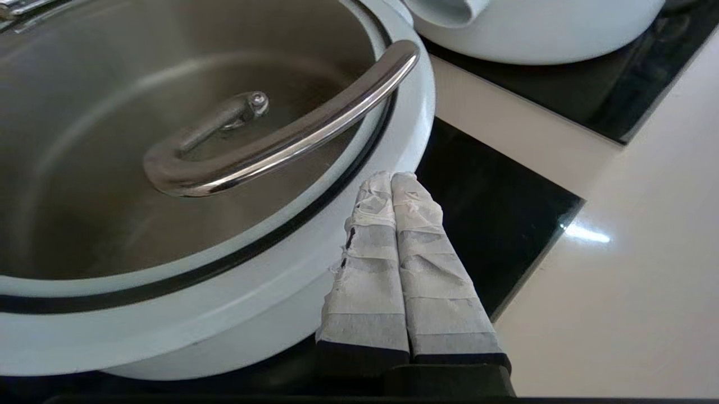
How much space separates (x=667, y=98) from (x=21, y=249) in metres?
0.588

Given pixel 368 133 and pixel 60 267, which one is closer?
pixel 368 133

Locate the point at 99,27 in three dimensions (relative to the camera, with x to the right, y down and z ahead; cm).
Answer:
(-22.0, -15.2, 30.4)

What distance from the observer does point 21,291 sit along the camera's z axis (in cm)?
15.0

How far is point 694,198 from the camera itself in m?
0.311

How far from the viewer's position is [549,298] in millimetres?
264

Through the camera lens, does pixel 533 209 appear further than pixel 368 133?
Yes

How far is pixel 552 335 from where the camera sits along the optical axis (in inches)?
9.79

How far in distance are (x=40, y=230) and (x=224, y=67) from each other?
0.211 meters

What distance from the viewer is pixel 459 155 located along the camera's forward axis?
0.347 meters

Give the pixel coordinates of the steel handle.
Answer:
(281, 141)

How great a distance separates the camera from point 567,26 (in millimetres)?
354

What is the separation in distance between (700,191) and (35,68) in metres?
0.558

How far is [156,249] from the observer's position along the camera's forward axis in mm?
294

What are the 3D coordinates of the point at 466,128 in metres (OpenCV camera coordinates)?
(0.107, -0.081, 0.368)

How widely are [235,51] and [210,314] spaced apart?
29.9cm

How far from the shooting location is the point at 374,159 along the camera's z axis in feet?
0.582
